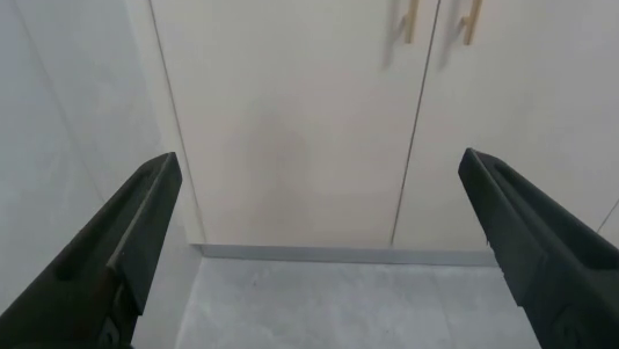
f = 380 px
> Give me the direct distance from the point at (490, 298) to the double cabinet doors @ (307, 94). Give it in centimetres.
62.7 cm
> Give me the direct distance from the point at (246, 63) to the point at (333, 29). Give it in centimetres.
13.8 cm
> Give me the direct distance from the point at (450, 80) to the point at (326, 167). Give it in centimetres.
24.8 cm
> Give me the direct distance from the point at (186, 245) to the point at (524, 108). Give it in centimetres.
68.3 cm
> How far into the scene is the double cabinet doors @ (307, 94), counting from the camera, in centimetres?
60.4 cm
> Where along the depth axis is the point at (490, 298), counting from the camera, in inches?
33.6 in
